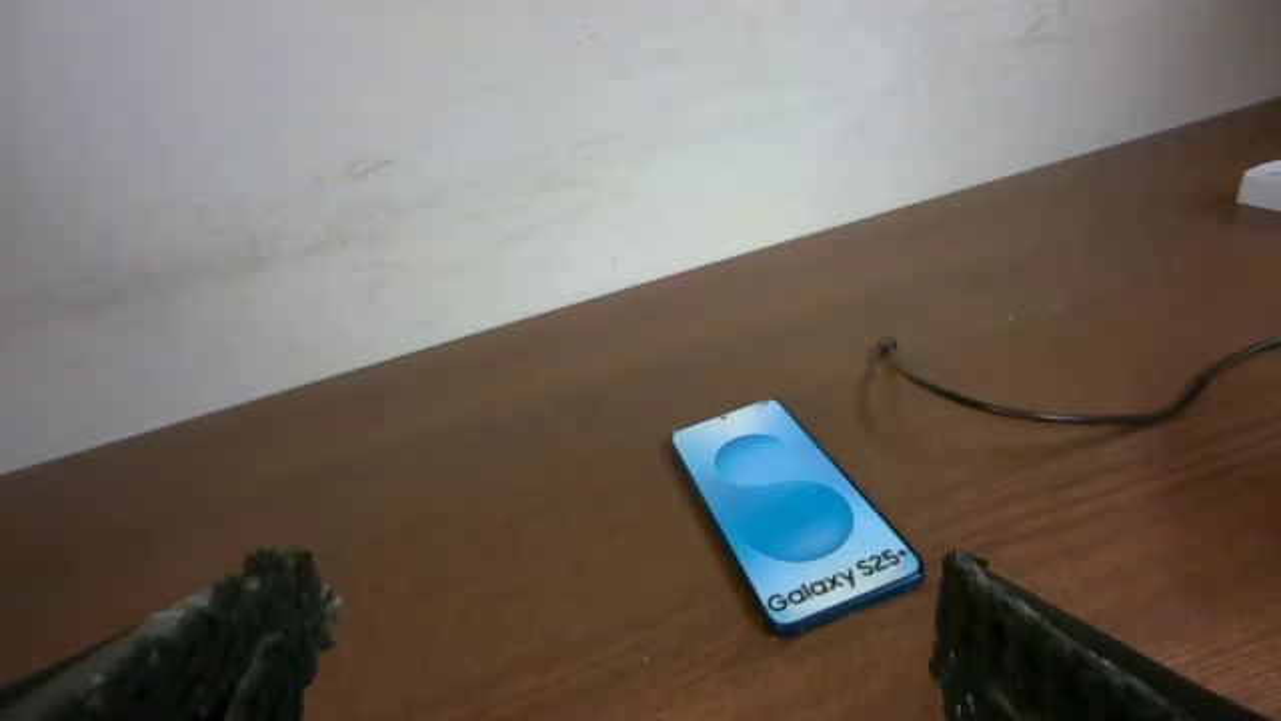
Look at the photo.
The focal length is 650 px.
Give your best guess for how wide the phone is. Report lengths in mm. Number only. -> 72
